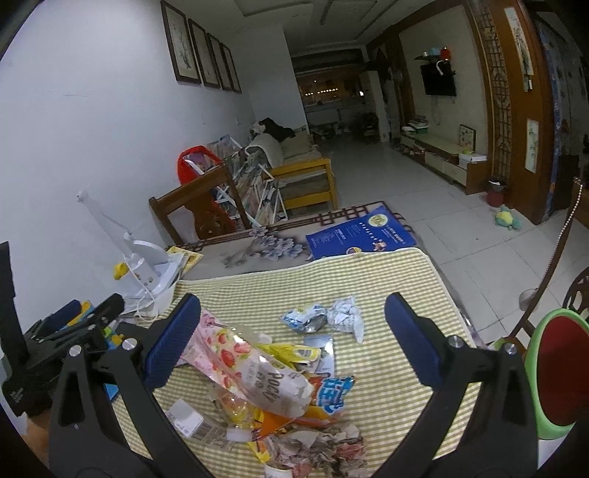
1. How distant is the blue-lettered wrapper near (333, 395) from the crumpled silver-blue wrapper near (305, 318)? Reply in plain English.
~0.19 m
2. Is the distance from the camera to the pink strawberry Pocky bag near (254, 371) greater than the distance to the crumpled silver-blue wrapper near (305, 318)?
No
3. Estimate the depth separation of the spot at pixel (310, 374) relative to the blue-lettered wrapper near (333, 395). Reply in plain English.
0.05 m more distance.
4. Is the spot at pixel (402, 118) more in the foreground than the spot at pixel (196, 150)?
No
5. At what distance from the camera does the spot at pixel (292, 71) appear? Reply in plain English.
The camera is 2.92 m from the spot at pixel (292, 71).
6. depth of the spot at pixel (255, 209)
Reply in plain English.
That's 1.46 m.
